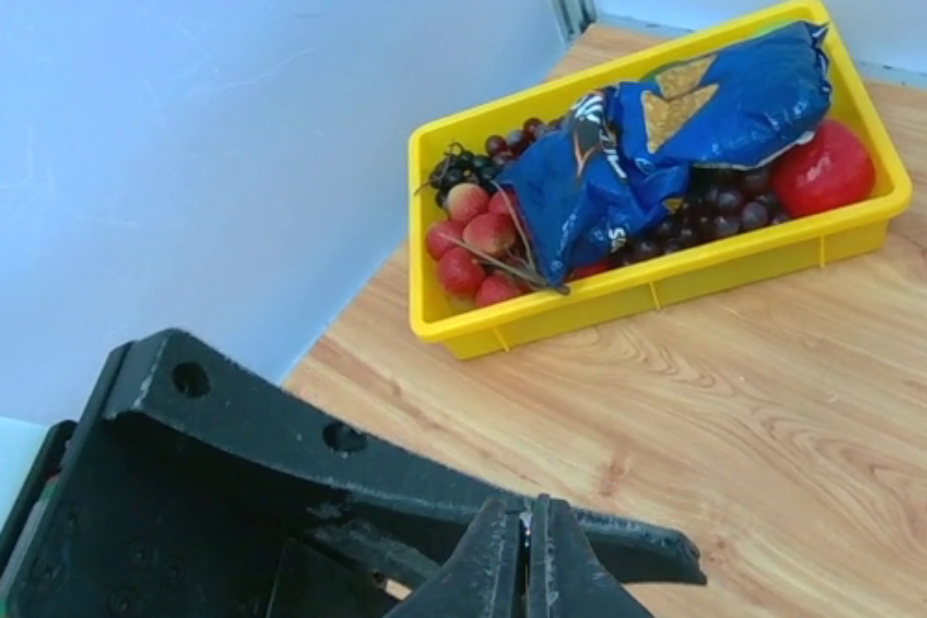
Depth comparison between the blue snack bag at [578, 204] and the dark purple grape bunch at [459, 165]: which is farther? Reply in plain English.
The dark purple grape bunch, I'd say.
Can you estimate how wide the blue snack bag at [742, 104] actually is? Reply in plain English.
0.150 metres wide.
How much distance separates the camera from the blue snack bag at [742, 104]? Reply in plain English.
Maybe 0.522 metres.
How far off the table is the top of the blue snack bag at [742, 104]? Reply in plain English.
Its top is 0.148 metres up.
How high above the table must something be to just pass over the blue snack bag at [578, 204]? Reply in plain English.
It reaches 0.118 metres.
